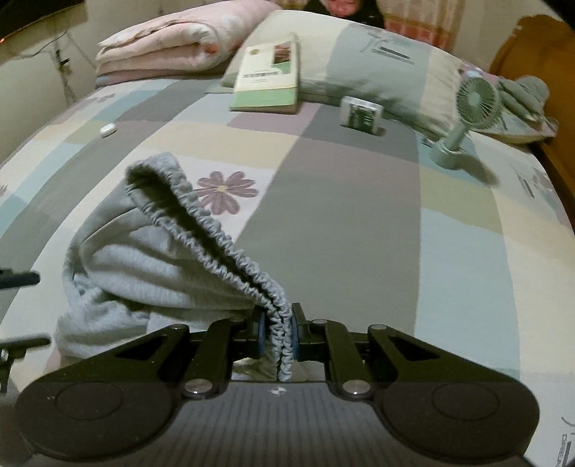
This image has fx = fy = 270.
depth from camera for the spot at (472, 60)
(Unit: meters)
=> Approximately 1.277 meters
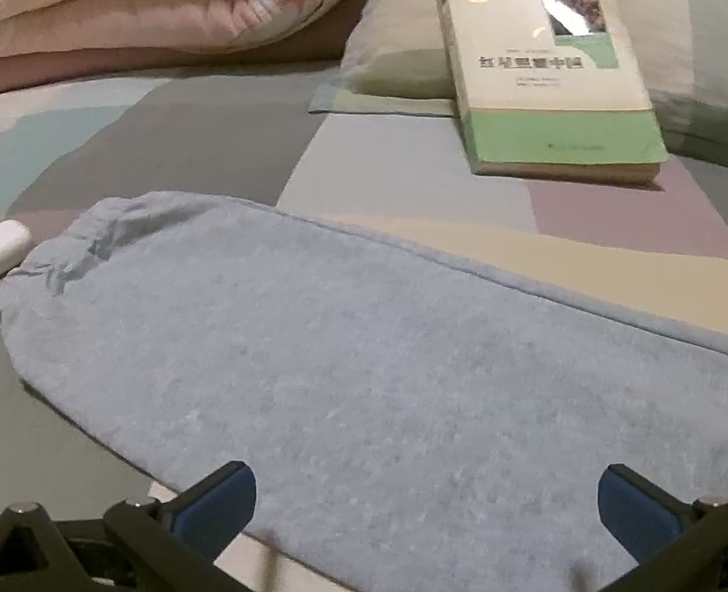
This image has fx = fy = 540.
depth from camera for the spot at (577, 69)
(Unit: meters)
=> Approximately 0.415 meters
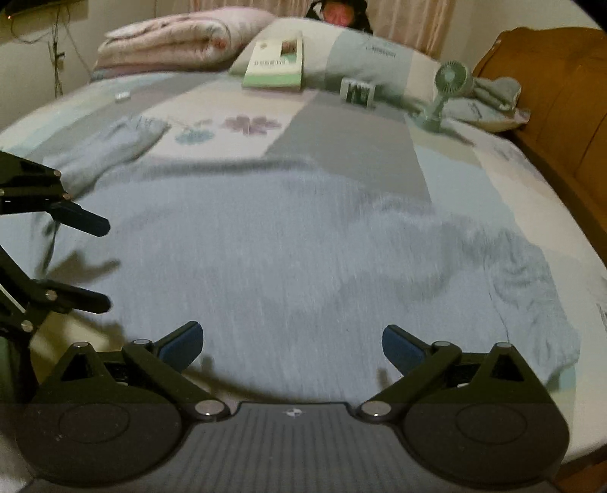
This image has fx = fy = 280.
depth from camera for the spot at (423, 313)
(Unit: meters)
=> Approximately 0.201 meters
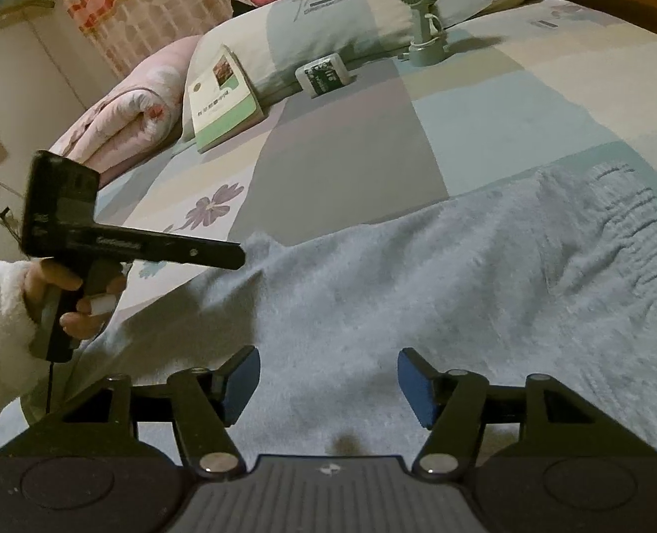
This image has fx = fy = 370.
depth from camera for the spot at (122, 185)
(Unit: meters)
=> Approximately 0.978 meters
